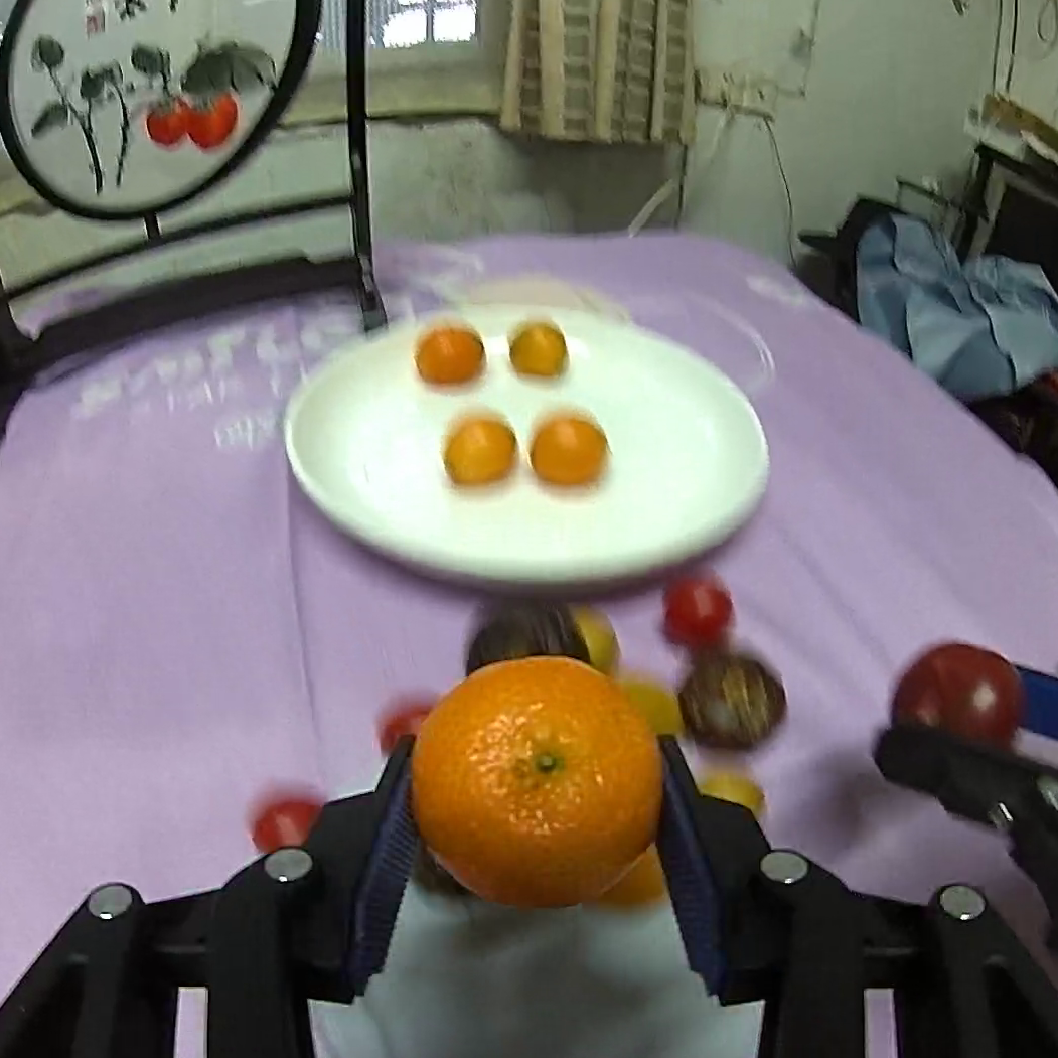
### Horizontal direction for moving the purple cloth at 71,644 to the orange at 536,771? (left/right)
right

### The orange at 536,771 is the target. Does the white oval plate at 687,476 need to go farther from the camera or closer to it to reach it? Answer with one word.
closer

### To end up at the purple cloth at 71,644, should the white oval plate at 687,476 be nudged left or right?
left

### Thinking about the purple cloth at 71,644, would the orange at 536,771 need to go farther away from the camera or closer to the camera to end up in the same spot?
farther

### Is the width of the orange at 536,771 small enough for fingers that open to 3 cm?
no

